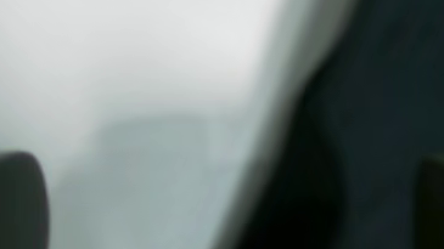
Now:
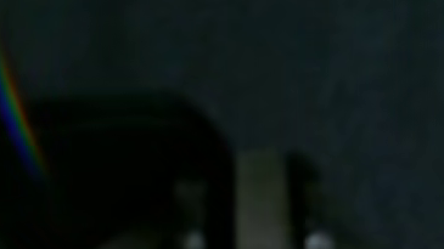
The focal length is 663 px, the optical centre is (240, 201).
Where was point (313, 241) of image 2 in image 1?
on the gripper
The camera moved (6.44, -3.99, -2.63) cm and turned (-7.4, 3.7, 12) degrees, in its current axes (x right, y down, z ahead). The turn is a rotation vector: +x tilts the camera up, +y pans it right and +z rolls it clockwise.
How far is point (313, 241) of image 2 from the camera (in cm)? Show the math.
Match in image 1: it moves with the camera, so can't triangulate
Depth ~ 9.6 cm
